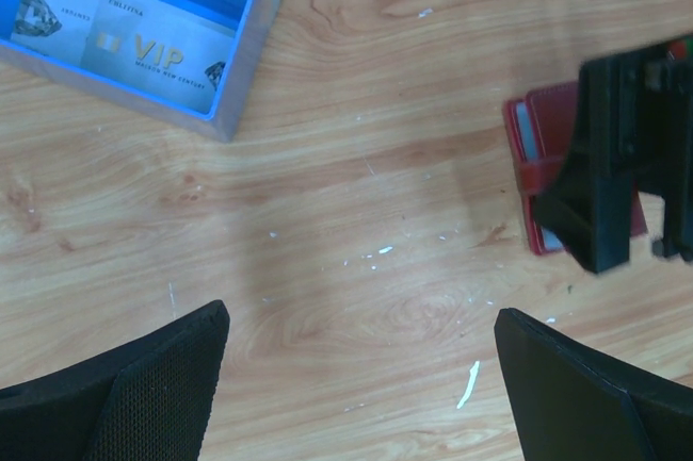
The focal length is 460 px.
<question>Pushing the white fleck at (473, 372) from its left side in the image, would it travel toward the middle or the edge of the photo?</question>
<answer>The edge.</answer>
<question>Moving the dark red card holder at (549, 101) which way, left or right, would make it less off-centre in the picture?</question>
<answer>Left.</answer>
